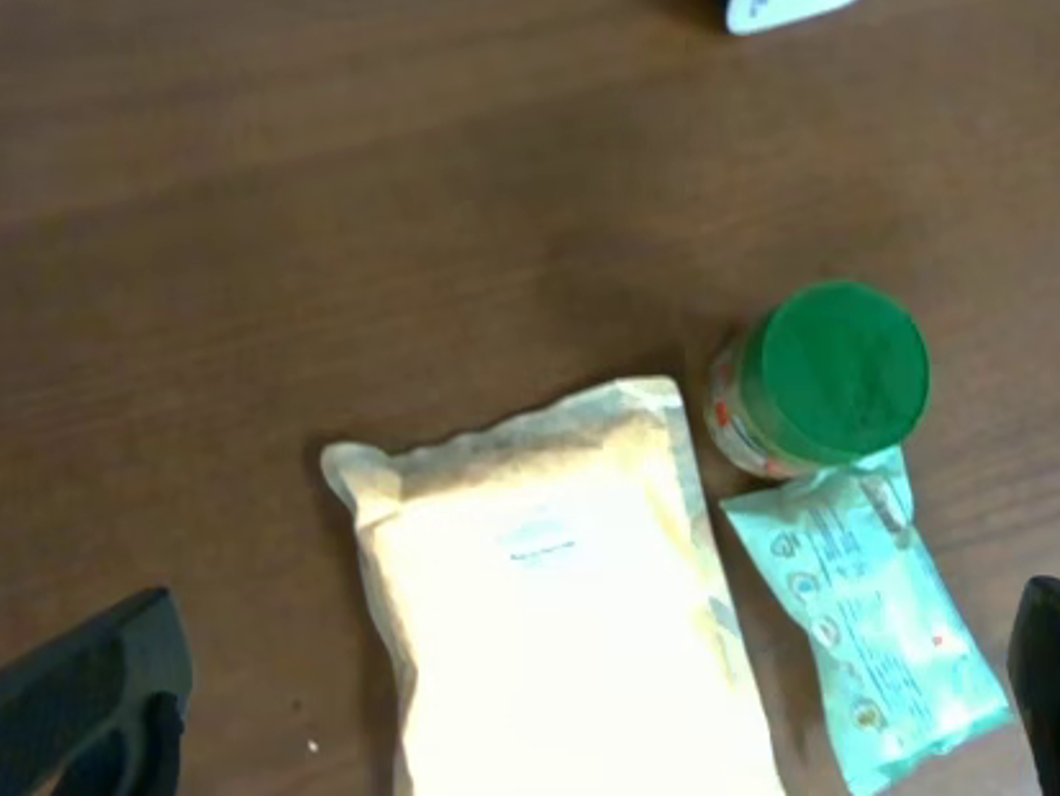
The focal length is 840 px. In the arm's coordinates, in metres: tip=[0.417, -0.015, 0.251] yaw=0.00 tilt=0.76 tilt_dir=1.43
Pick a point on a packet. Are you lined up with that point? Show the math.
Packet: pixel (542, 573)
Spot straight below the gripper: (518, 600)
Offset right in the image ≈ 0.009 m
Offset up in the image ≈ 0.010 m
Image right, in the arm's axes = (cos(yaw), sin(yaw)) = (cos(0.00), sin(0.00)) = (1.000, 0.000)
Image up, in the arm's axes = (-sin(yaw), cos(yaw)) = (0.000, 1.000)
Move = offset right * image right + offset up * image up = 0.009 * (1.000, 0.000) + 0.010 * (0.000, 1.000) = (0.009, 0.010) m
New position = tip + move = (0.417, -0.015) + (0.009, 0.010) = (0.426, -0.005) m
Distance to move = sqrt(0.009^2 + 0.010^2) = 0.013 m
Lined up (within 0.02 m)? 0.013 < 0.02, so yes
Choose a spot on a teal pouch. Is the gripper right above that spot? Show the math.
Teal pouch: pixel (914, 697)
Spot straight below the gripper: (518, 600)
Offset right in the image ≈ 0.154 m
Offset up in the image ≈ -0.034 m
Image right, in the arm's axes = (cos(yaw), sin(yaw)) = (cos(0.00), sin(0.00)) = (1.000, 0.000)
Image up, in the arm's axes = (-sin(yaw), cos(yaw)) = (0.000, 1.000)
Move = offset right * image right + offset up * image up = 0.154 * (1.000, 0.000) + (-0.034) * (0.000, 1.000) = (0.154, -0.034) m
New position = tip + move = (0.417, -0.015) + (0.154, -0.034) = (0.571, -0.049) m
Distance to move = sqrt(0.154^2 + (-0.034)^2) = 0.158 m
Lined up (within 0.02 m)? 0.158 >= 0.02, so no
